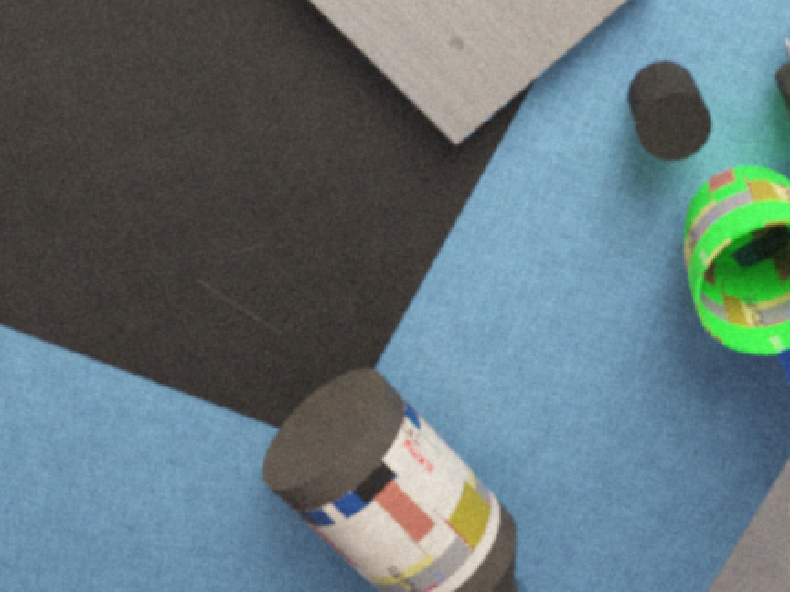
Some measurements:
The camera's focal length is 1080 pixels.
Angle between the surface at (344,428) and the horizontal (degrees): 90°
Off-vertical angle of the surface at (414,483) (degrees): 40°
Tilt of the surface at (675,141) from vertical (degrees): 90°
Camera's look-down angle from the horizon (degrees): 58°
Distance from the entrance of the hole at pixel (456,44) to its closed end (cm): 0.4 cm
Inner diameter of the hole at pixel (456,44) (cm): 0.5 cm
